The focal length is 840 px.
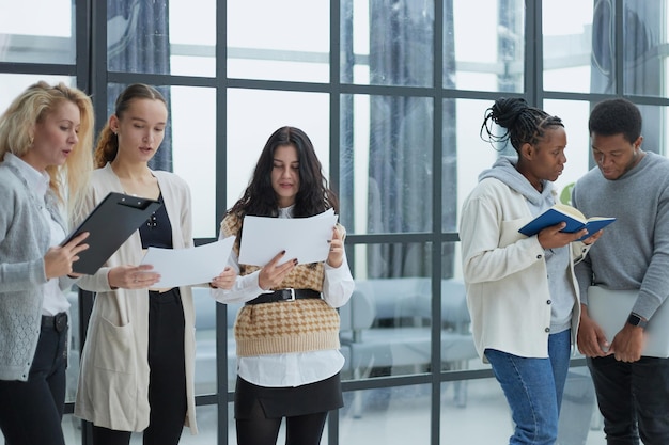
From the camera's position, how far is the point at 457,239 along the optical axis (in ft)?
11.7

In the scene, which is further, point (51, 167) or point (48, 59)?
point (48, 59)

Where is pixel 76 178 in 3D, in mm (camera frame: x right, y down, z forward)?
(-699, -119, 2273)

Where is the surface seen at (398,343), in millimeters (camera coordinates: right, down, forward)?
(264, 501, 3482)

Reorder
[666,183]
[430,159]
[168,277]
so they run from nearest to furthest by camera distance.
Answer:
[168,277], [666,183], [430,159]

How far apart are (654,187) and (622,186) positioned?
0.34 feet

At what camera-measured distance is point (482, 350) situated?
262 centimetres

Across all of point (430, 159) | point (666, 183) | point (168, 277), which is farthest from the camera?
point (430, 159)

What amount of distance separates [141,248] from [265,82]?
1.01 m

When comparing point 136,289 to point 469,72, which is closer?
point 136,289

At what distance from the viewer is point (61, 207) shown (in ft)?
7.47

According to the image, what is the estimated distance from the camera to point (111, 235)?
81.2 inches

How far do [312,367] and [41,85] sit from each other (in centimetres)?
107

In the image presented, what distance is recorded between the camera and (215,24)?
3.10 m

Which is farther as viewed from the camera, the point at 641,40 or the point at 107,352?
the point at 641,40

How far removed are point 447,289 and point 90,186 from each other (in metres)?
1.70

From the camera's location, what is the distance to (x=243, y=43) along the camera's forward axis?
3.16 metres

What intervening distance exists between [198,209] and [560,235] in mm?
1328

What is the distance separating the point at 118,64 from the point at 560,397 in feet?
6.19

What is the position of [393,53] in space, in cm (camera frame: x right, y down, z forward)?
(24, -69, 341)

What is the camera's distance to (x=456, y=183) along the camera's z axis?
356 centimetres

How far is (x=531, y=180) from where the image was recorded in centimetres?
269

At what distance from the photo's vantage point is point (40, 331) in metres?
2.09
